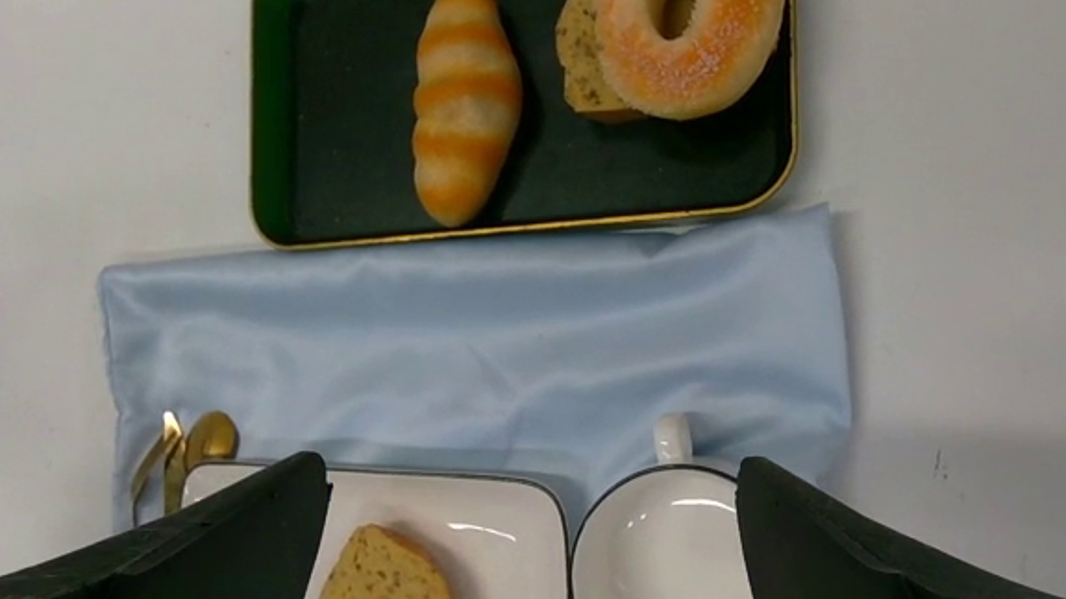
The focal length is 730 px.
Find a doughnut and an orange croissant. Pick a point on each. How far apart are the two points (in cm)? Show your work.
Doughnut: pixel (674, 76), depth ~ 31.3 cm
Orange croissant: pixel (469, 97), depth ~ 36.9 cm
Difference in the image plane ~ 9.7 cm
Depth difference = 36.9 - 31.3 = 5.6 cm
Straight-line distance = sqrt(difference in the image plane**2 + depth difference**2) = sqrt(9.7**2 + 5.6**2) = 11.2 cm
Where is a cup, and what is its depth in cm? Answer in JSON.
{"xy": [661, 586], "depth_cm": 35.3}
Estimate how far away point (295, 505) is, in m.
0.133
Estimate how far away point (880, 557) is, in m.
0.090
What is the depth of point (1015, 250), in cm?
32.1
